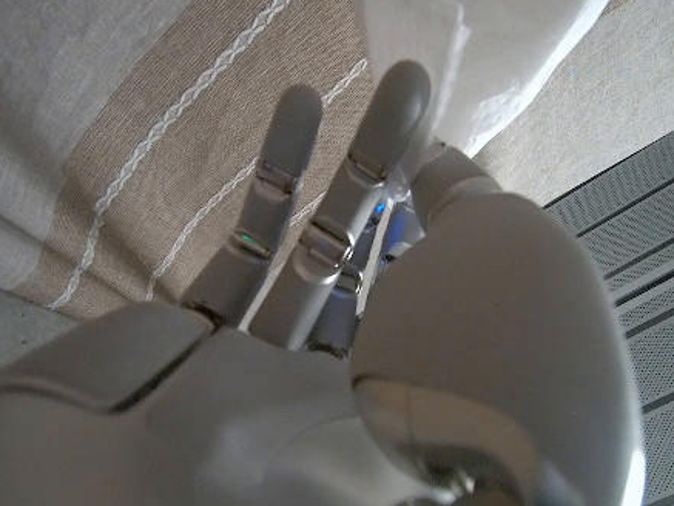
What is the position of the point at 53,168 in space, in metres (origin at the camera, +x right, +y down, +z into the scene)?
(-0.348, -0.095, 0.474)

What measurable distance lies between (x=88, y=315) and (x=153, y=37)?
1.468ft

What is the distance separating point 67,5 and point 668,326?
1.46 m

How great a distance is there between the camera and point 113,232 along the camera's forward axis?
543mm

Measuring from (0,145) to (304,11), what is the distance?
385 millimetres

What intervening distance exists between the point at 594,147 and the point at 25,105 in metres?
0.82

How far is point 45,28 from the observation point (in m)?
0.38

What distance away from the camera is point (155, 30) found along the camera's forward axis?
0.40 meters

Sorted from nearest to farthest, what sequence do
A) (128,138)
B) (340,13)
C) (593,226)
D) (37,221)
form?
(340,13) < (128,138) < (37,221) < (593,226)

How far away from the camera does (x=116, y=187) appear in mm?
494

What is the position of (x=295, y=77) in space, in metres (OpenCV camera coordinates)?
(-0.049, -0.202, 0.450)

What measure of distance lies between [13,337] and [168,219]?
0.27 m

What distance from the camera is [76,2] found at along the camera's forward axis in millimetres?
374

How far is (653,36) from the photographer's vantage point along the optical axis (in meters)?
0.48

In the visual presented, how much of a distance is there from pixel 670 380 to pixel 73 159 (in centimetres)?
141.6

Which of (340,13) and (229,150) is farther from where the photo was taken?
(229,150)

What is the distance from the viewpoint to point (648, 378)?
0.90m

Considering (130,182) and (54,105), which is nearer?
(54,105)

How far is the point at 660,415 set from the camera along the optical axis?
2.776 feet

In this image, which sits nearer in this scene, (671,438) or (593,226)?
(671,438)

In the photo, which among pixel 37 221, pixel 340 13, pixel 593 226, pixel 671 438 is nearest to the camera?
pixel 340 13

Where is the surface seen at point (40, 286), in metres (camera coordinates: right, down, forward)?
(-0.443, 0.049, 0.572)

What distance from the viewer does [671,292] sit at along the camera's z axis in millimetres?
977
